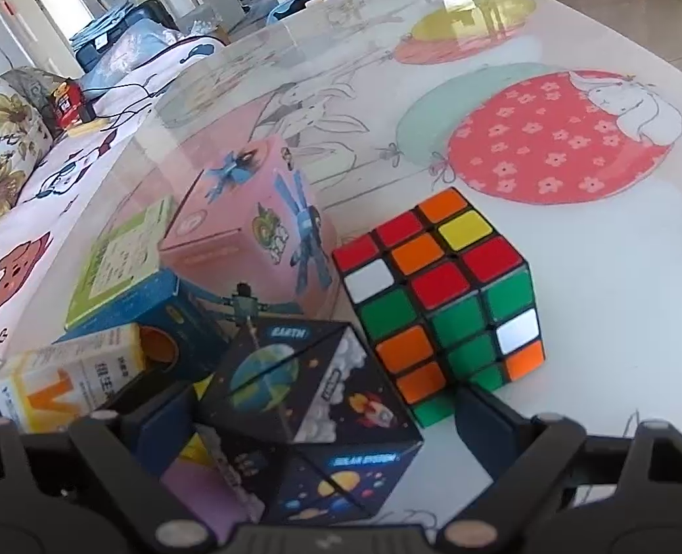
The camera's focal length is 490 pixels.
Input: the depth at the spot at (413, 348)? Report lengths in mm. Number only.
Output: 131
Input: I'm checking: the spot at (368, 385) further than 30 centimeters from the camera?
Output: Nope.
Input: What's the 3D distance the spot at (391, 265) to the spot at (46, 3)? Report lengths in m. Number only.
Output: 2.966
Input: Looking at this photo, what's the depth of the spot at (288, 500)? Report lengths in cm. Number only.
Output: 10.7
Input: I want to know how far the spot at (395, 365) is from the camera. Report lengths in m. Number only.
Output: 0.134
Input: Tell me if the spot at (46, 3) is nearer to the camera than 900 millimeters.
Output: Nope.
